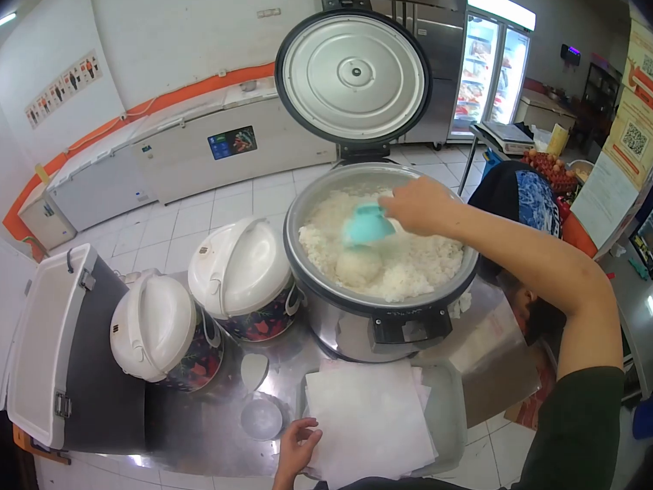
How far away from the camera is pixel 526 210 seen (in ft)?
2.176

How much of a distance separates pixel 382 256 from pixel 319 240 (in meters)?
0.129

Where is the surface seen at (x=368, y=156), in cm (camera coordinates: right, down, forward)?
(10.1, -21.3, 60.7)

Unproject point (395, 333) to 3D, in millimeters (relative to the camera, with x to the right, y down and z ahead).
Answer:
(98, 123, 349)

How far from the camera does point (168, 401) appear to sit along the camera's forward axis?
0.538 meters

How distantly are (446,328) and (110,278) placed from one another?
2.328ft

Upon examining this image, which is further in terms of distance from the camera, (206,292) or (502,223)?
(206,292)

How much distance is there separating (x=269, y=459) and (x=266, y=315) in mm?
355

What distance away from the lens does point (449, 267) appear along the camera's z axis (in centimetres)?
40.1

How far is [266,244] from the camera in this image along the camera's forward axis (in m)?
0.570

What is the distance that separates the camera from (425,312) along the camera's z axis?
1.188 ft

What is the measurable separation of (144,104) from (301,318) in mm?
3165

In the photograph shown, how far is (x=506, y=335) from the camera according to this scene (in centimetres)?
130.1

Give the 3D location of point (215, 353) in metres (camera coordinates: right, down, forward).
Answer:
(-0.269, 0.259, 0.564)

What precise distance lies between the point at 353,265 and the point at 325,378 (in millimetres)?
302

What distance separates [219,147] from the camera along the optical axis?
212.1cm

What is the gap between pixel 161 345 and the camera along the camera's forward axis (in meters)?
0.427

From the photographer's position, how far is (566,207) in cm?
78.1

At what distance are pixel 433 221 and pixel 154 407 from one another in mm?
821
